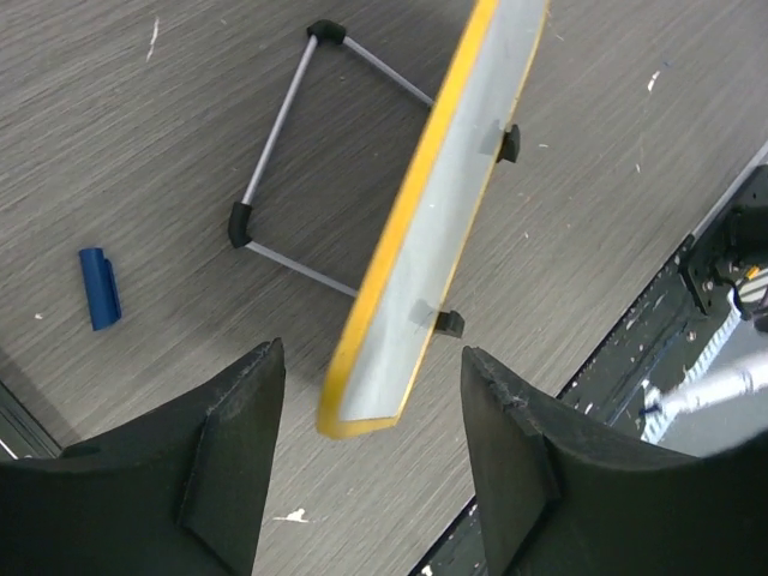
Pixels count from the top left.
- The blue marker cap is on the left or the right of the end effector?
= left
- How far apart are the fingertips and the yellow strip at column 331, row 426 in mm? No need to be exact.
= 23
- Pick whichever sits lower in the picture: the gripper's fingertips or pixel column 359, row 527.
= pixel column 359, row 527
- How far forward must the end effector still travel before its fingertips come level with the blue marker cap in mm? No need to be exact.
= 94
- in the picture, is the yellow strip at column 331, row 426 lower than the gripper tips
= yes
